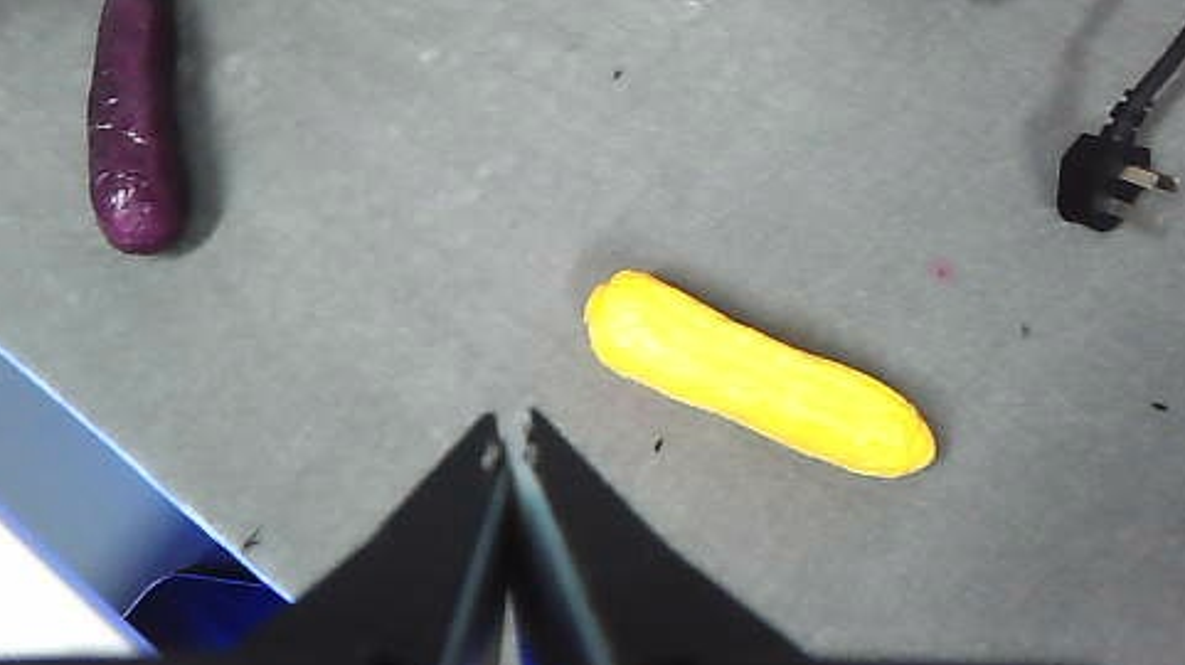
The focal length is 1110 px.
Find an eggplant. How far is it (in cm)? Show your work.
Pixel: (134, 131)
Edge pixels: (91, 93), (174, 90)
Size in the image = √((174 - 91)² + (93 - 90)²) = 83 px
Real size ≈ 3.4 cm
Depth = focal length × real size / size in the image = 1110 × 3.4 / 83 = 45.5 cm
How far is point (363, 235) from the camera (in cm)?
47.2
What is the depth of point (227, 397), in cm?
45.2
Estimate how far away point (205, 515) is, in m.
0.44
